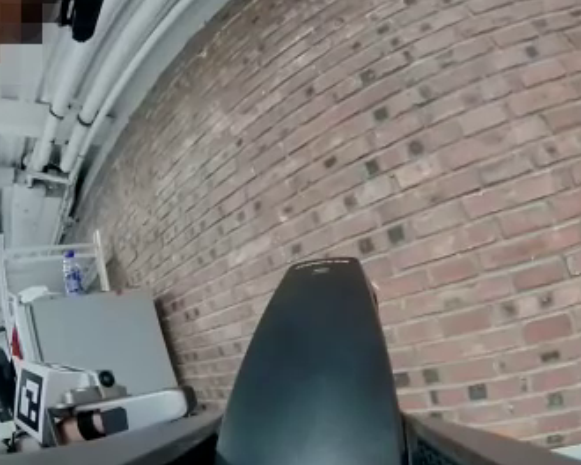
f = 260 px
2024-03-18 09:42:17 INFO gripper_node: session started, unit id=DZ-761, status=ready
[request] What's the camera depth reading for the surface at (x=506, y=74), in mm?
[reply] 465
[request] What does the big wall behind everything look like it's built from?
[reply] Bricks and mortar
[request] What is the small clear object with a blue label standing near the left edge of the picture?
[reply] A plastic bottle
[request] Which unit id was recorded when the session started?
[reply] The recorded unit id was DZ-761.
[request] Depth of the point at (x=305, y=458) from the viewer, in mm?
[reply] 65
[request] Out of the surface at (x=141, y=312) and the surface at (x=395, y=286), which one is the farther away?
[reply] surface at (x=141, y=312)
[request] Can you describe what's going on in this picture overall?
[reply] A wide, distorted view shows a large wall filling most of the frame, with a dark, tapered piece of equipment jutting up from the bottom center. On the left there are white pipes overhead, a grey panel, and some equipment with a black-and-white square marker.
